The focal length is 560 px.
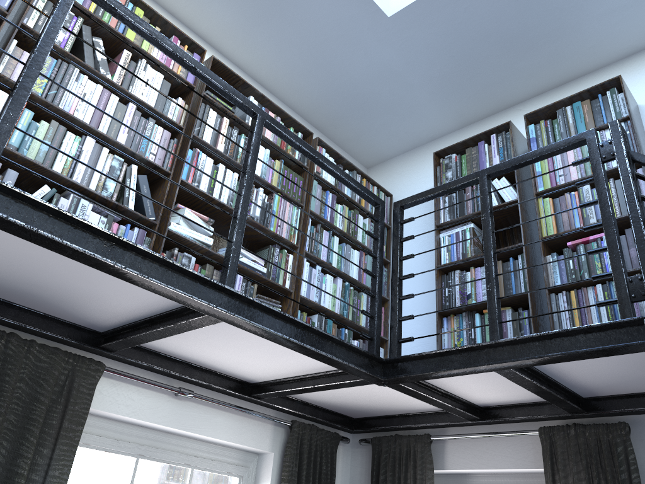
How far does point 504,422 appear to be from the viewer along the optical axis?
2922mm

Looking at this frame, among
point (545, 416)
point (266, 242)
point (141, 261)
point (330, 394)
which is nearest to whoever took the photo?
point (141, 261)

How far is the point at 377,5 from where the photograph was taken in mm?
3266

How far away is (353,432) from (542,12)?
2758mm

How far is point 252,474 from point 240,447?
22 cm

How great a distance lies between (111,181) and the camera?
8.15 ft

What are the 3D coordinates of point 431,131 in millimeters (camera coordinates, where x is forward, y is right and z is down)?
(4175, 817, -659)

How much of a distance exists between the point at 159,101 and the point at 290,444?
1.96 meters

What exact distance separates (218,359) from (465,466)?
1461 millimetres

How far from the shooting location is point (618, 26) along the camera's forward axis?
10.6ft

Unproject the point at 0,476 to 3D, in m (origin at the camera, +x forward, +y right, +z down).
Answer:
(2.00, -1.15, 0.92)

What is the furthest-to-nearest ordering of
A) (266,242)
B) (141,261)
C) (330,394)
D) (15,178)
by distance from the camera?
(266,242), (330,394), (15,178), (141,261)

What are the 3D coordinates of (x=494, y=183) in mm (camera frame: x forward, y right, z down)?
(3368, 1036, -220)

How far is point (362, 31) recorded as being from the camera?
3433mm

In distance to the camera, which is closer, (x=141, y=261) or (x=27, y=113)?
(x=141, y=261)

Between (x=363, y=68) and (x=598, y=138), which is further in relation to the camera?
(x=363, y=68)

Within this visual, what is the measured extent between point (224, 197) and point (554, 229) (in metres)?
1.76

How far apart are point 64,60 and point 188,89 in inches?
26.4

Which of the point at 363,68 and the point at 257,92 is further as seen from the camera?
the point at 363,68

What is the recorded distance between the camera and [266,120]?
7.77 ft

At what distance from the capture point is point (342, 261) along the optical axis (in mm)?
3585

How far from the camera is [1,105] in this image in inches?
87.4

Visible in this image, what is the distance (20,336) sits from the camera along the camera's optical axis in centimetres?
227
